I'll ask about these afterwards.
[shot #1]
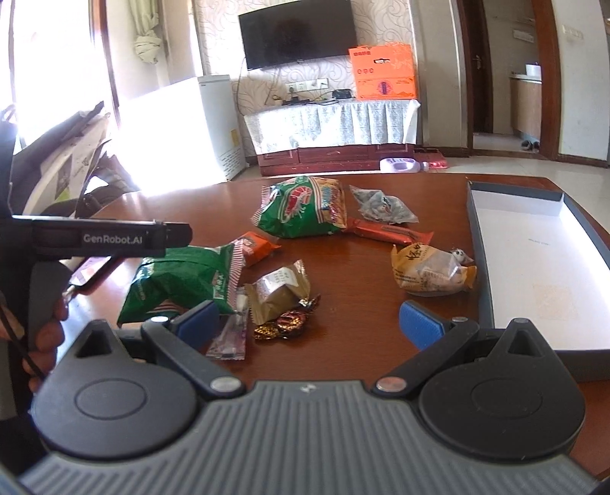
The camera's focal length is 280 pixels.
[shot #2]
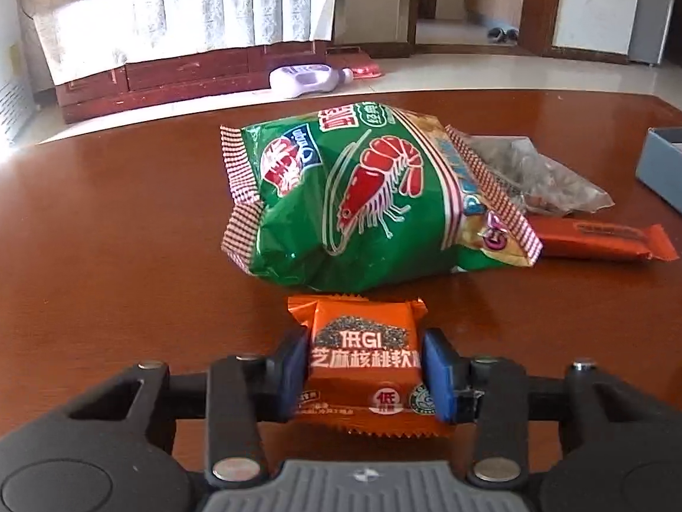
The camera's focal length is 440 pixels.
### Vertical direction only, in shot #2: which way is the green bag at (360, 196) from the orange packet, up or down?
up

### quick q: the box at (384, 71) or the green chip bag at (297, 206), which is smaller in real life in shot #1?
the green chip bag

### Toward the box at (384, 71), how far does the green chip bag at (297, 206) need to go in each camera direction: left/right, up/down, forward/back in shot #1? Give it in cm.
49.8 cm right, 102.1 cm up, 119.3 cm forward

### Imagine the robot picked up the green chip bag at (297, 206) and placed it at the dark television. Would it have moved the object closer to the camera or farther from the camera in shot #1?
farther

